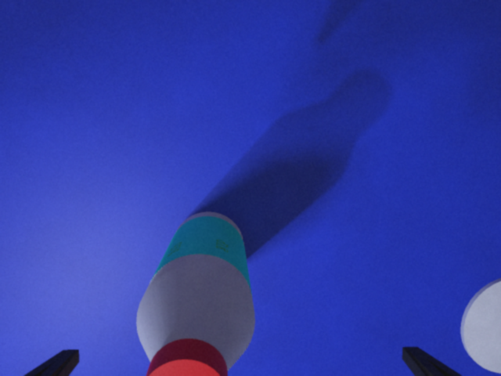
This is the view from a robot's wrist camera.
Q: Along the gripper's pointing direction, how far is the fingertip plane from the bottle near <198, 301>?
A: around 4.3 cm
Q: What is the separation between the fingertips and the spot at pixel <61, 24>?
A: around 26.2 cm
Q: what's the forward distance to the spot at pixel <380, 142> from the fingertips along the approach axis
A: around 18.4 cm
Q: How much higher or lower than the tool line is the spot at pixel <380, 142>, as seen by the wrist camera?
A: 6.8 cm up
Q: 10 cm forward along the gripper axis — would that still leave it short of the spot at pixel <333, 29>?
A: yep
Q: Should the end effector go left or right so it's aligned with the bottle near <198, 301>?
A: left
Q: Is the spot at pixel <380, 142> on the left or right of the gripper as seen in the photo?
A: right
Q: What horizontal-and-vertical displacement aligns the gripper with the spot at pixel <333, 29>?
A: 6.8 cm right, 15.2 cm up
